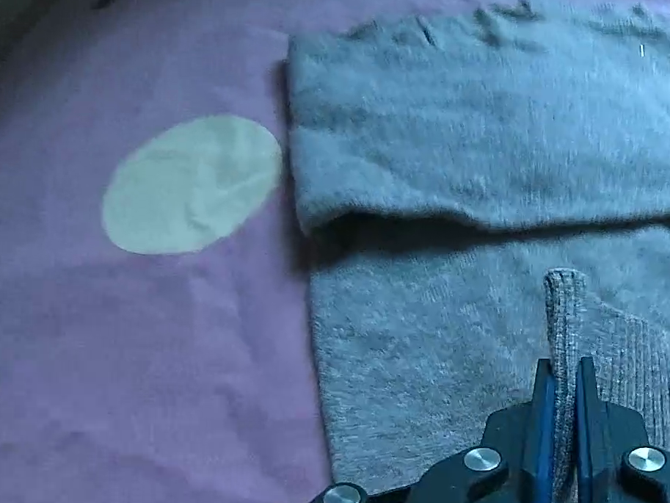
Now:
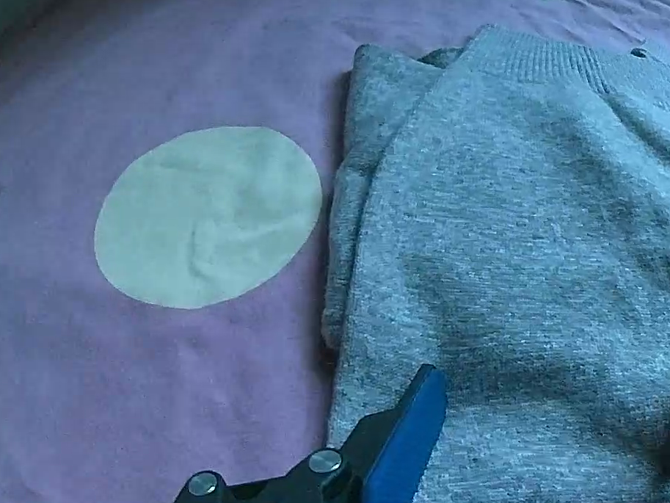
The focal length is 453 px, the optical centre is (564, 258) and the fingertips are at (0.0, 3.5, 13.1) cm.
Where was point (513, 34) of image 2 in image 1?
[409, 6]
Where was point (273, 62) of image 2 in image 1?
[217, 64]
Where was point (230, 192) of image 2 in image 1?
[208, 166]
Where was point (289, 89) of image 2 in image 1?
[236, 82]
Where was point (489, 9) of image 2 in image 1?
out of view
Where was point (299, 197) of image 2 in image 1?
[263, 156]
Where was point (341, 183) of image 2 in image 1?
[295, 137]
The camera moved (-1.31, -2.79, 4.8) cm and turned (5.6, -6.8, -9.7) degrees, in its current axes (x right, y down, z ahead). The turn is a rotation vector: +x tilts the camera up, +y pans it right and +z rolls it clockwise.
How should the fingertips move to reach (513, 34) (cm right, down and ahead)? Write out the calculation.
Match in image 1: (409, 6)
Lens distortion: too large to triangulate
Depth ≈ 24.5 cm
Right of the camera ≈ -3.1 cm
Down from the camera ≈ -13.3 cm
From the fingertips = (right, down, depth) - fingertips = (-3.1, -13.3, 24.5) - (0.0, 3.5, 13.1) = (-3.1, -16.8, 11.4) cm
Between the fingers? no
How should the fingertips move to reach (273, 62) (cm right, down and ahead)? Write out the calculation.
Match in image 1: (217, 64)
Lens distortion: too large to triangulate
Depth ≈ 19.1 cm
Right of the camera ≈ -15.8 cm
Down from the camera ≈ -10.7 cm
From the fingertips = (right, down, depth) - fingertips = (-15.8, -10.7, 19.1) - (0.0, 3.5, 13.1) = (-15.8, -14.2, 6.0) cm
Between the fingers? no
